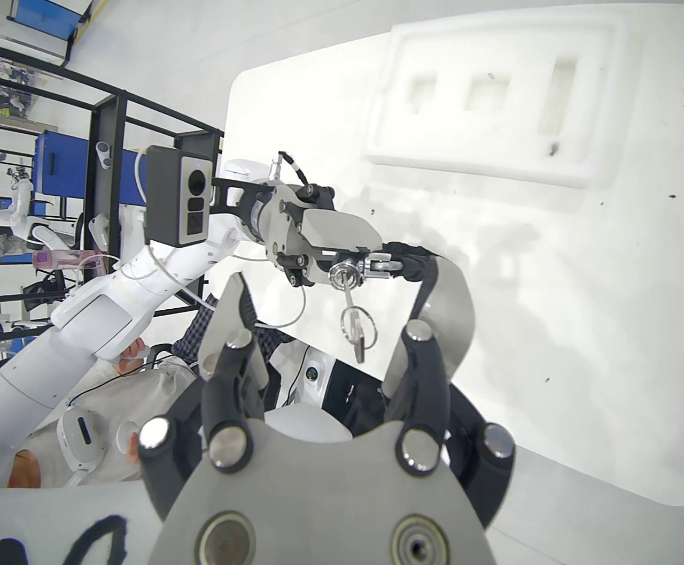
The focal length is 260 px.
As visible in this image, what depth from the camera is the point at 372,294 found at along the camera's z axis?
461 millimetres

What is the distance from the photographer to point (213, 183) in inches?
9.18

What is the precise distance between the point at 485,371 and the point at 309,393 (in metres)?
0.641

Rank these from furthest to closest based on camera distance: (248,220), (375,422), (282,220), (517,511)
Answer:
(517,511) > (375,422) > (248,220) > (282,220)

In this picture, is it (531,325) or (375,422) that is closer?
(531,325)

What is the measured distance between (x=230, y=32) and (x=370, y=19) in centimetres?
103.9

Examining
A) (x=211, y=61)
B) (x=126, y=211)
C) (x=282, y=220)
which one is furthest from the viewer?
(x=126, y=211)

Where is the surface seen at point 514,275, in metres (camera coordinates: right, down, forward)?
(0.247, 0.005, 0.344)

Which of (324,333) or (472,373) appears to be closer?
(472,373)

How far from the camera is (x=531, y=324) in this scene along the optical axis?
0.334 m

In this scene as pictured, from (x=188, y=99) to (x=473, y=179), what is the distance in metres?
2.235

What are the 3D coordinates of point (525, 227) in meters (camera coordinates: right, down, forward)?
(0.257, -0.061, 0.334)

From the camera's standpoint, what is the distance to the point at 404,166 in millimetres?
411

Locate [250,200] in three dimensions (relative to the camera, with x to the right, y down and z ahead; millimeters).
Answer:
(-89, -75, 266)

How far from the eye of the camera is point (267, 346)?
784mm

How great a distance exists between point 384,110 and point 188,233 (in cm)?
36.3

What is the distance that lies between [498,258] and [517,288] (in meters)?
0.048

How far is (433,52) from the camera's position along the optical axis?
1.160 ft

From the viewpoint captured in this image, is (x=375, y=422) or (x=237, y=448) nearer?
(x=237, y=448)

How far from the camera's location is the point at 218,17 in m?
1.605

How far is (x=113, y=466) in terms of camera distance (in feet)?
1.888

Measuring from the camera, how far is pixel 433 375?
0.234 ft

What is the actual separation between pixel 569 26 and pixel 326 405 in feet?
3.188
